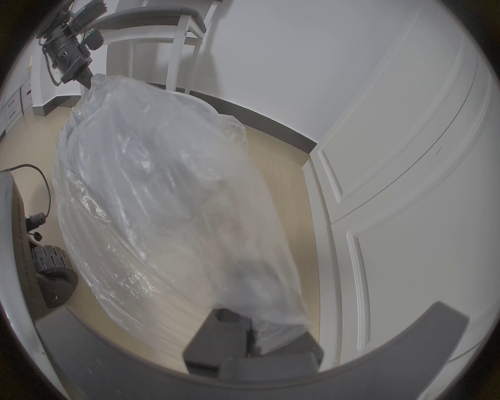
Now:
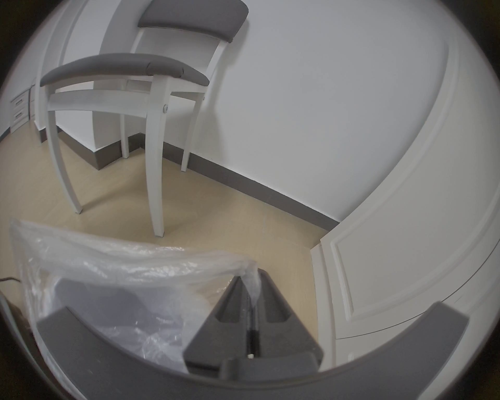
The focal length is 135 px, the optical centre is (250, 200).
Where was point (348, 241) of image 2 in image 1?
[331, 144]
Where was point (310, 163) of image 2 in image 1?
[295, 90]
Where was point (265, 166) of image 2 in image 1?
[256, 95]
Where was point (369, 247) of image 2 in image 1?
[348, 140]
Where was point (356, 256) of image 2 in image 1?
[339, 151]
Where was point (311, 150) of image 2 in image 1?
[295, 78]
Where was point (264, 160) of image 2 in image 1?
[255, 89]
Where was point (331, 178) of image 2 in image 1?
[316, 104]
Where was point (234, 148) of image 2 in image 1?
[229, 81]
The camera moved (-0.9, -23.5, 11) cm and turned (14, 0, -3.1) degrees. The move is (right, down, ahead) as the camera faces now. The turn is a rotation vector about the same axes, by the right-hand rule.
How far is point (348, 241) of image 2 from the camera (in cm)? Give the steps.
In image 1: (331, 144)
Lens distortion: too large to triangulate
Depth by eye ≈ 40.8 cm
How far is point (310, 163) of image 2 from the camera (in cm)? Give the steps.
In image 1: (295, 90)
Lens distortion: too large to triangulate
Depth by eye ≈ 56.8 cm
